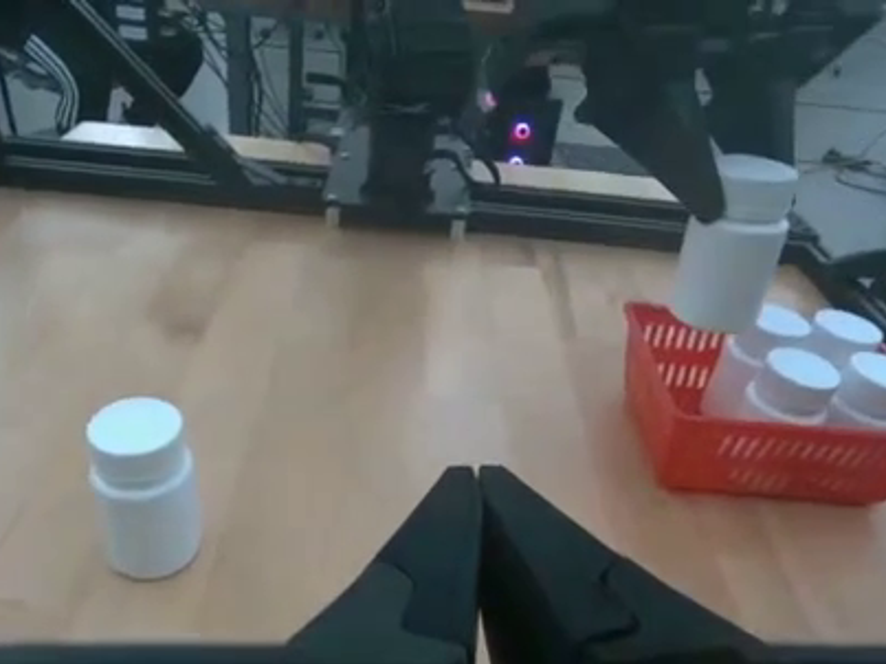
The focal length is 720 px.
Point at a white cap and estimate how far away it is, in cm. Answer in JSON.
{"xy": [135, 427], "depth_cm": 28.0}
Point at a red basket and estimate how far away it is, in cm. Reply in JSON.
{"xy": [735, 458], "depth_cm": 36.2}
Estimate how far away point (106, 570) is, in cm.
30.9
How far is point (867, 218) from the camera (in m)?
3.426
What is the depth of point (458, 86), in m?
0.559
